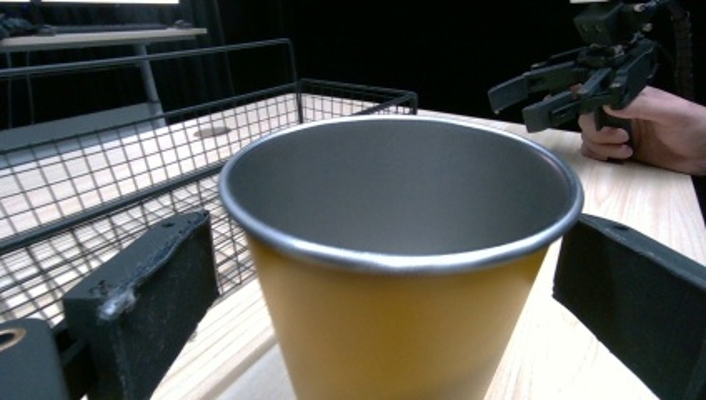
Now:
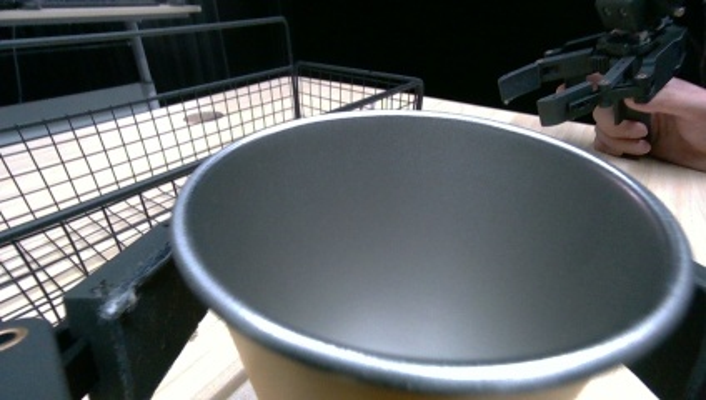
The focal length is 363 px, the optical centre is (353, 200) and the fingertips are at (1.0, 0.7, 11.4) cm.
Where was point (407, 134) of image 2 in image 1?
[395, 134]
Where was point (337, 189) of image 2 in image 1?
[337, 180]
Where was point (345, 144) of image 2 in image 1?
[344, 142]
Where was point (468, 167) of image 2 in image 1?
[446, 160]
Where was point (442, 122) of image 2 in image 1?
[422, 124]
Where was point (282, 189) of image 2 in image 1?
[290, 179]
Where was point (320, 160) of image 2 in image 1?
[323, 156]
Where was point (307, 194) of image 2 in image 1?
[311, 183]
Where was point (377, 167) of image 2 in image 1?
[370, 161]
